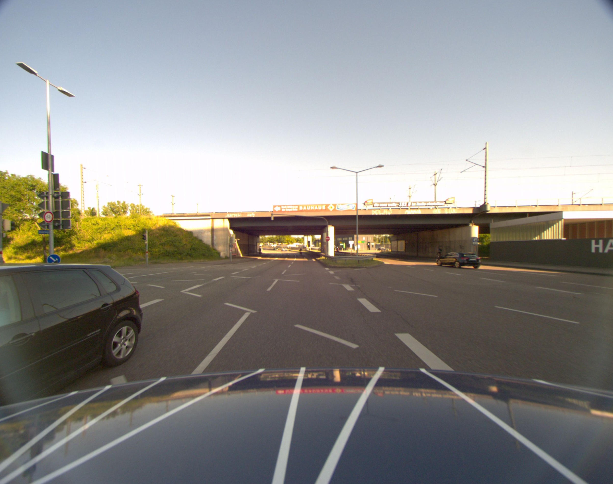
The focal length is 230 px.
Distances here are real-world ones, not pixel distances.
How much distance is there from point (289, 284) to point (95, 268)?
20.1 meters

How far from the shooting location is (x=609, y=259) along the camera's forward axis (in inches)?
724

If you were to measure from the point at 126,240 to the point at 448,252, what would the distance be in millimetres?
46176

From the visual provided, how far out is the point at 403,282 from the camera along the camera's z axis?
11677mm

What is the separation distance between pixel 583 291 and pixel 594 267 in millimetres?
15509

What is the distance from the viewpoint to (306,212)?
3381 cm

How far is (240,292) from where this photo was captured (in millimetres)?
9012

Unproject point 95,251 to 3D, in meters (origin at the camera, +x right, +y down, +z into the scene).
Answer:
(-25.56, 1.14, 27.74)

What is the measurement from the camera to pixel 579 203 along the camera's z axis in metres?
30.2

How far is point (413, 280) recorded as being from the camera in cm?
1219

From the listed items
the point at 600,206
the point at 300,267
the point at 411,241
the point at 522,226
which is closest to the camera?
the point at 300,267

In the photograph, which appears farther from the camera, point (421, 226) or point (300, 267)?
point (421, 226)

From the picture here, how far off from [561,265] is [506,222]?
729cm

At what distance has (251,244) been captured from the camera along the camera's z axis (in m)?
52.4

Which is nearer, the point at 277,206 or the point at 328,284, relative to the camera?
the point at 328,284

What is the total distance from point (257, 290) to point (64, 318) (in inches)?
276

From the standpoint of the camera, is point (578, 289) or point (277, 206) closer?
point (578, 289)

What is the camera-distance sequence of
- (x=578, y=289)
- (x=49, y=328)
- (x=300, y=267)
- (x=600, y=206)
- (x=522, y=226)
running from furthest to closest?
1. (x=600, y=206)
2. (x=522, y=226)
3. (x=300, y=267)
4. (x=578, y=289)
5. (x=49, y=328)

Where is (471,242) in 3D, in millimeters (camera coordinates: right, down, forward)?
(22923, 115, 32695)

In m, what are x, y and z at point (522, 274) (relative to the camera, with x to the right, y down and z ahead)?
(14.89, 2.30, 16.22)

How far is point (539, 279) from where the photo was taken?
45.0 ft

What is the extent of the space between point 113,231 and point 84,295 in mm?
37313

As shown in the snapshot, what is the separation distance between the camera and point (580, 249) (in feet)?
66.7
